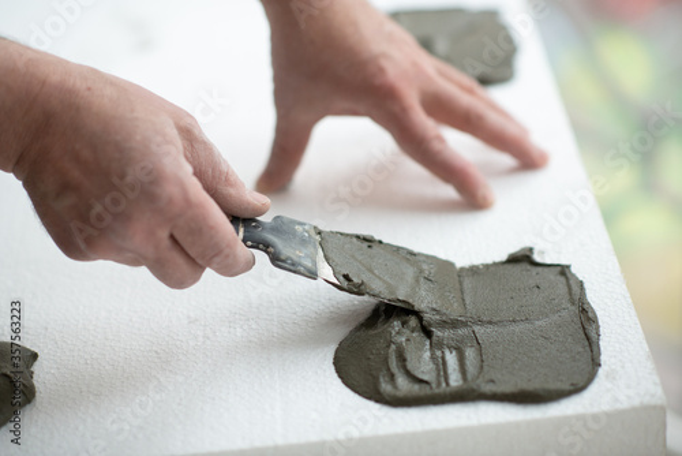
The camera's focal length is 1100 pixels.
checking depth order, the point at column 475, row 45 or the point at column 523, row 296 nearer the camera?
the point at column 523, row 296

Camera-to-point at column 250, row 238 range? No need to be exact.
~26 inches

Any idea how far the putty knife at column 287, row 245 is from the gray adhesive mortar at column 461, row 326? No need to be exact.
~5 inches

Estimate how far from the lens the putty knife is. No need to be exact.
~26 inches

What's the z-distance of the gray adhesive mortar at column 461, row 326 from the camera? No need to be exact.
~27 inches

The point at column 584, row 336 — depth? No need to be exact.
~26 inches

